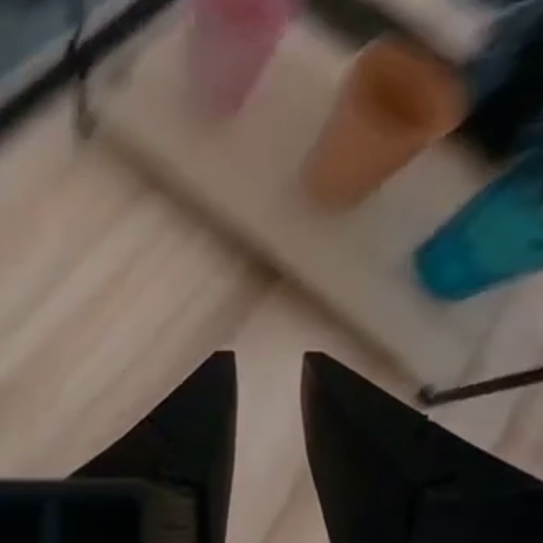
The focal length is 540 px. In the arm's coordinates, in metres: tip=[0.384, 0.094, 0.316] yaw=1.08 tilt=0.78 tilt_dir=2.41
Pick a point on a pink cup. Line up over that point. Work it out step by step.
Pink cup: at (242, 14)
Spot straight below the gripper: (140, 480)
Offset right in the image ≈ 0.044 m
Offset up in the image ≈ 0.327 m
Image right, in the arm's axes = (cos(yaw), sin(yaw)) = (cos(1.08), sin(1.08)) = (0.471, 0.882)
Image up, in the arm's axes = (-sin(yaw), cos(yaw)) = (-0.882, 0.471)
Move = offset right · image right + offset up · image up = 0.044 · (0.471, 0.882) + 0.327 · (-0.882, 0.471) = (-0.268, 0.193) m
Goal = tip + move = (0.384, 0.094) + (-0.268, 0.193) = (0.116, 0.287) m
Distance to move = √((-0.268)² + 0.193²) = 0.330 m
Lined up to begin with (within 0.02 m)? 0.330 ≥ 0.02, so no
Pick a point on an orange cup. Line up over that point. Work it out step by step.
Orange cup: at (399, 108)
Spot straight below the gripper: (140, 480)
Offset right in the image ≈ 0.162 m
Offset up in the image ≈ 0.254 m
Image right, in the arm's axes = (cos(yaw), sin(yaw)) = (cos(1.08), sin(1.08)) = (0.471, 0.882)
Image up, in the arm's axes = (-sin(yaw), cos(yaw)) = (-0.882, 0.471)
Move = offset right · image right + offset up · image up = 0.162 · (0.471, 0.882) + 0.254 · (-0.882, 0.471) = (-0.148, 0.263) m
Goal = tip + move = (0.384, 0.094) + (-0.148, 0.263) = (0.236, 0.357) m
Distance to move = √((-0.148)² + 0.263²) = 0.302 m
Lined up to begin with (within 0.02 m)? 0.302 ≥ 0.02, so no
